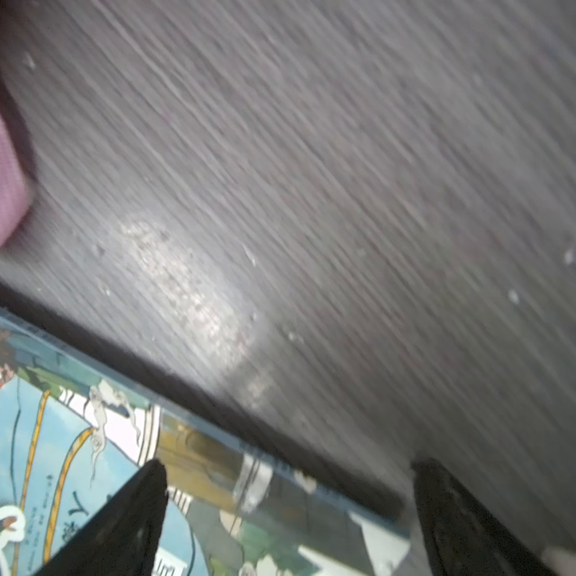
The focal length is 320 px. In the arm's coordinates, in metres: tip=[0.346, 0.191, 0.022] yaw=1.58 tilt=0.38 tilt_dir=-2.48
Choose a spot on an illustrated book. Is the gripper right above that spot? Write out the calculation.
Illustrated book: at (3, 448)
Where the gripper would land: (321, 463)
Offset right in the image: about -0.133 m
Offset up in the image: about -0.018 m (measured parallel to the ground, though from here the point appears above the landing spot)
Image right, in the arm's axes = (cos(yaw), sin(yaw)) = (cos(1.58), sin(1.58)) = (-0.009, 1.000)
Image up, in the arm's axes = (-sin(yaw), cos(yaw)) = (-1.000, -0.009)
Move = offset right * image right + offset up * image up = -0.133 * (-0.009, 1.000) + (-0.018) * (-1.000, -0.009) = (0.019, -0.133) m
Target = tip + move = (0.346, 0.191) + (0.019, -0.133) = (0.365, 0.058) m
Length of the move = sqrt(0.019^2 + (-0.133)^2) = 0.134 m
Lined up (within 0.02 m)? 0.134 >= 0.02, so no
